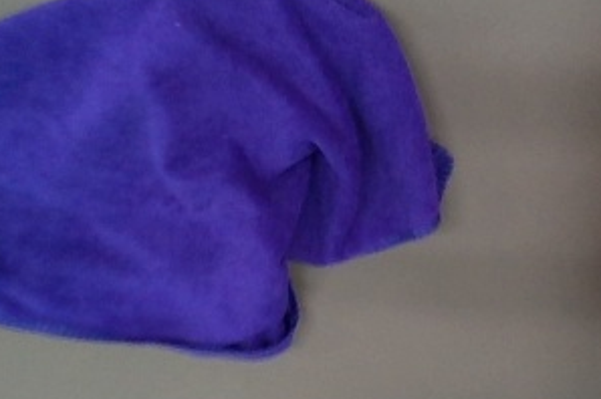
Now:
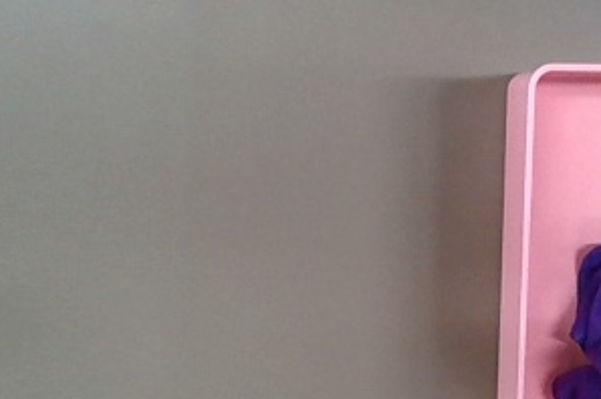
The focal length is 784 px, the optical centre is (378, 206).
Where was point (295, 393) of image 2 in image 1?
[422, 370]
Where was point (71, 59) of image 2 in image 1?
out of view
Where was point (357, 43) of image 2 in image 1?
out of view
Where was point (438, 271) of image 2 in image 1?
out of view
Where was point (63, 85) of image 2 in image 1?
out of view
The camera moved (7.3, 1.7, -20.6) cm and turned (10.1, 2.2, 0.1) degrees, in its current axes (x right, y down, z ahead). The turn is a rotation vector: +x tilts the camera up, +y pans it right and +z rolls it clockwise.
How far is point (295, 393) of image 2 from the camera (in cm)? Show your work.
Same point in image 1: (422, 370)
Lens distortion: small
Without the rotation = (422, 370) rotated by (-10.1, -2.2, -0.1) degrees = (394, 521)
Shift in y = 521 - 393 = 128 px
Pixels from centre = 521 - 206 = 315 px
Depth = (focal length · move down - pixels from centre · move ahead) / shift = (784 · 1.7 - 315 · (-20.6)) / 128 = (1332.8 - (-6489)) / 128 = 7821.8 / 128 = 61.1 cm
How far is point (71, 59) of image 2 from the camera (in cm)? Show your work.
Same point in image 1: out of view, so can't triangulate
Estimated depth ≈ 55.1 cm
